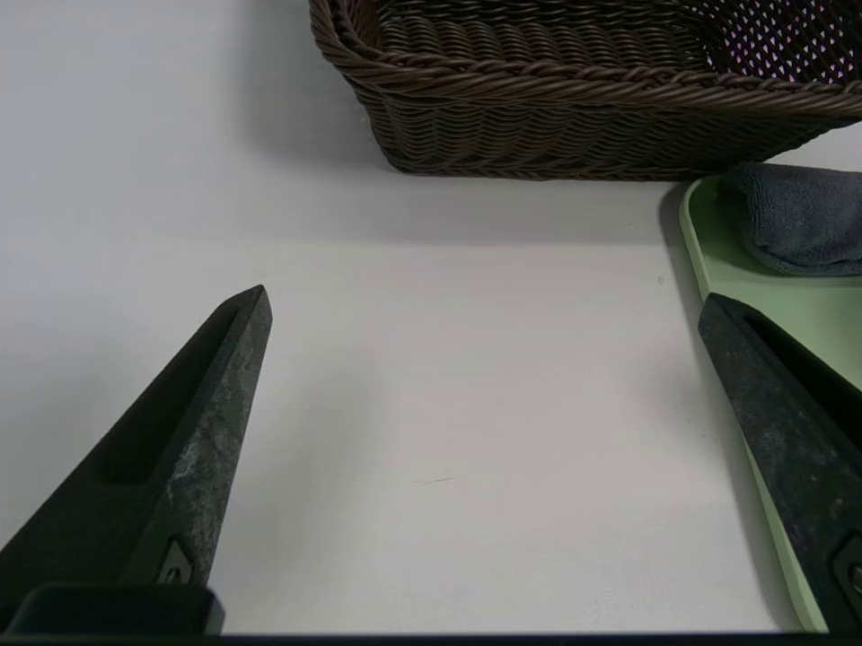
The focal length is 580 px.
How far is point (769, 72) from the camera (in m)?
0.358
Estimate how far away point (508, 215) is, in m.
0.336
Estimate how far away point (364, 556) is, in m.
0.239
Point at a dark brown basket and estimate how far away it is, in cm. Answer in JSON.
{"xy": [610, 117], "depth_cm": 28.0}
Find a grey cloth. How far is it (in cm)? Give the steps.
Position in the image: (843, 218)
Edges: (839, 277), (849, 171)
Apparent span = sqrt((849 - 839)**2 + (277 - 171)**2) = 106 px
Physical span ~ 5.8 cm
Distance from the camera = focal length * physical span / apparent span = 580 * 5.8 / 106 = 31.7 cm
